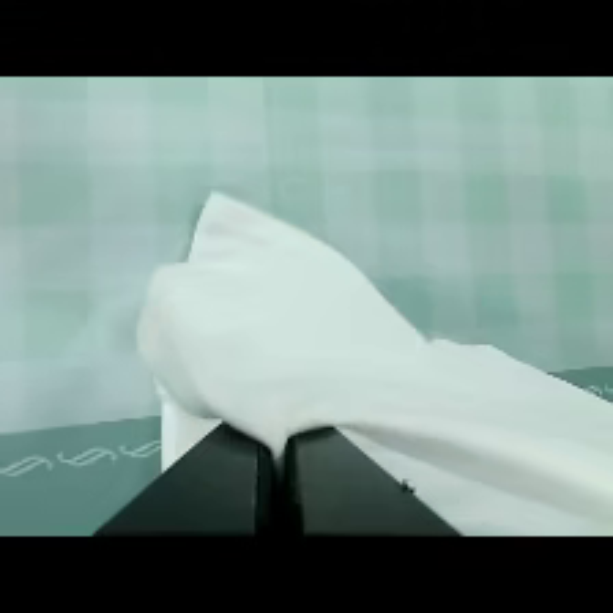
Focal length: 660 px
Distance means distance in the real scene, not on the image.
**Question:** How far do you reckon the spot at [507, 212] is from the spot at [94, 264]?
**Answer:** 31.5 cm

**Question:** quick q: the spot at [417, 277] under 20 cm from the cam? (yes/no)
**Answer:** no

**Question:** Judging by depth only, is the spot at [507, 212] nearer to the viewer than the spot at [94, 264]? (yes/no)
**Answer:** no

**Question:** What's the camera depth reading for the spot at [422, 318]?
**Answer:** 47.5 cm

**Question:** Need the closer of the spot at [75, 389] and the spot at [294, 184] to the camera.
**Answer:** the spot at [75, 389]

**Question:** Give me the depth of the spot at [469, 277].
**Answer:** 49.3 cm

